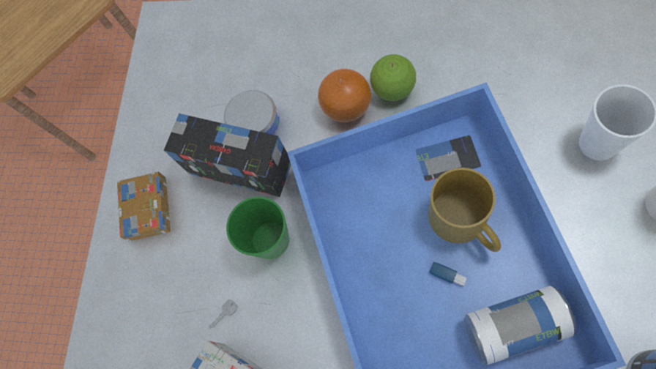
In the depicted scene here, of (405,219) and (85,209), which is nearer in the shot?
(405,219)

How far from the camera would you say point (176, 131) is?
783mm

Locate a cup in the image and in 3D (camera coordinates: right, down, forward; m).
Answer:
(618, 117), at (0.407, -0.094, 0.759)

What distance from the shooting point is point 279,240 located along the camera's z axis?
0.721 m

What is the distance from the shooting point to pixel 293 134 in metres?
0.866

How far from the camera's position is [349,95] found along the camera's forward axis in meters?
0.795

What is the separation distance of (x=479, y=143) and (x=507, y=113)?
0.220 feet

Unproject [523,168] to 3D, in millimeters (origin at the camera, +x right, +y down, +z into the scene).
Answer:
(259, -22, 718)

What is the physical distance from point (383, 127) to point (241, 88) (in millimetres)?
270

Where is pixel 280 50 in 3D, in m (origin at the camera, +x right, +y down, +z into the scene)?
(-0.082, -0.228, 0.922)

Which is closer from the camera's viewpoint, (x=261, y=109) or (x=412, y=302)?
(x=412, y=302)

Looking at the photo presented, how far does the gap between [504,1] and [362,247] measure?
0.473 meters

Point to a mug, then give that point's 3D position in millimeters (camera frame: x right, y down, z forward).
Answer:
[463,207], at (195, 33, 781)

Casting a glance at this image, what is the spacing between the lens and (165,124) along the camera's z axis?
2.968 ft

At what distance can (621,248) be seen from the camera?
2.424 ft

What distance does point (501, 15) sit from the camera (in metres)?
0.885

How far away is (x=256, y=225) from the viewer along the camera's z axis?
80.8cm

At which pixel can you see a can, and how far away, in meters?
(520, 325), 0.660 meters

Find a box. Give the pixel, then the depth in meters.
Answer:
[229,154], 0.758 meters

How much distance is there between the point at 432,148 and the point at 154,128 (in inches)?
18.07

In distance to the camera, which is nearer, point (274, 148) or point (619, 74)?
point (274, 148)
